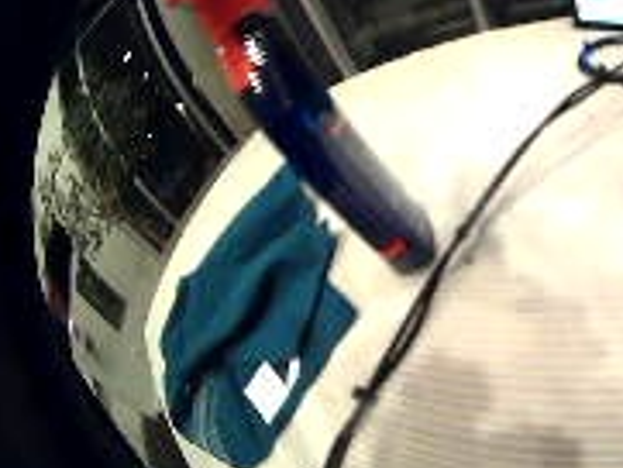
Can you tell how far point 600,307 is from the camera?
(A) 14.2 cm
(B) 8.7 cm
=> B
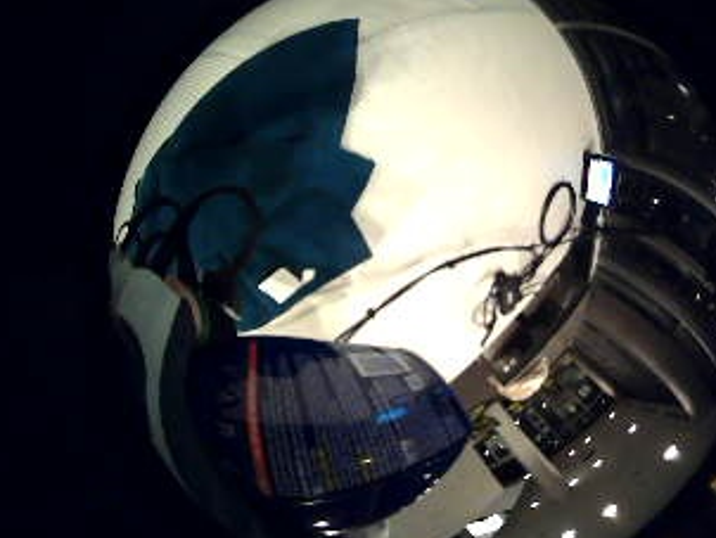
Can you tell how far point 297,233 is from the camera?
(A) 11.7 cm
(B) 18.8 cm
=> B
